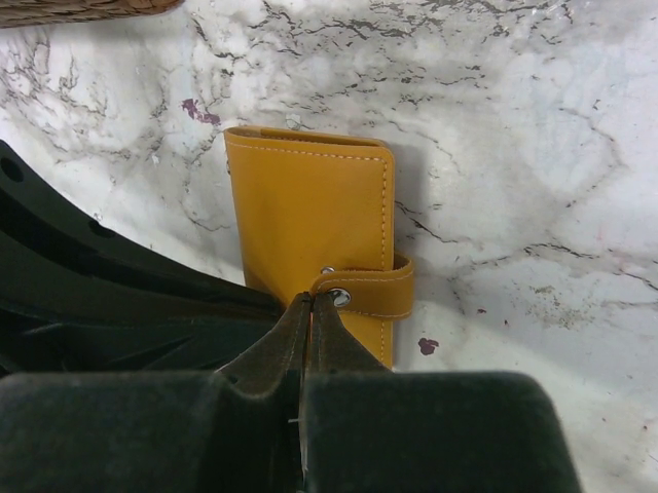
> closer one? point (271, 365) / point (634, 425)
Point (271, 365)
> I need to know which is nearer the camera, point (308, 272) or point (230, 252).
Point (308, 272)
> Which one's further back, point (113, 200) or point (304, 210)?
Point (113, 200)
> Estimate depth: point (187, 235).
0.232 m
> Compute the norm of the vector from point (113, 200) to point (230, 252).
0.108 m
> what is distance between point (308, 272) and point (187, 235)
0.100 m
